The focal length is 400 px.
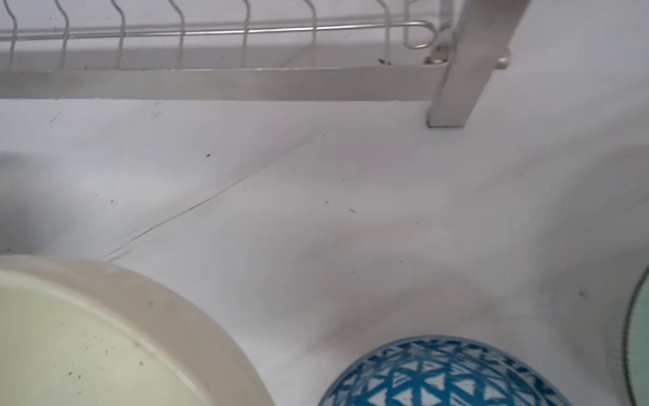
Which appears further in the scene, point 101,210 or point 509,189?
point 101,210

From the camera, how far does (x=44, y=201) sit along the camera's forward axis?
259 millimetres

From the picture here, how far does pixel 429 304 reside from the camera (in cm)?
22.5

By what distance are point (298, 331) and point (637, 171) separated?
0.196 m

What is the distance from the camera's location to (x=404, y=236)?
233mm

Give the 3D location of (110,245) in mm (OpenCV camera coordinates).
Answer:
(-141, 26, 248)

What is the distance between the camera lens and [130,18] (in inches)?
10.92

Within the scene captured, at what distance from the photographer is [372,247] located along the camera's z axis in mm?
234

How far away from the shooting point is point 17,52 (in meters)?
0.283

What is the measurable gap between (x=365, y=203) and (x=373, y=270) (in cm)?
3.7

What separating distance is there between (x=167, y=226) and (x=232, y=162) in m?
0.056

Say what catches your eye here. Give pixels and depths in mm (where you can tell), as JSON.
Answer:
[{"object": "counter", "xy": [344, 207], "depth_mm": 240}, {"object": "dish rack", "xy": [158, 80]}]

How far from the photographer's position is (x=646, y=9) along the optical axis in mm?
246

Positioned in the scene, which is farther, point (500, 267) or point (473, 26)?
point (500, 267)

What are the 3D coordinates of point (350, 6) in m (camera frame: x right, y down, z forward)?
(0.014, -0.112, 0.262)

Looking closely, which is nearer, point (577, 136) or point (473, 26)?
point (473, 26)

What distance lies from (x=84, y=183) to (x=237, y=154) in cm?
10.8

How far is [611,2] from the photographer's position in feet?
0.815
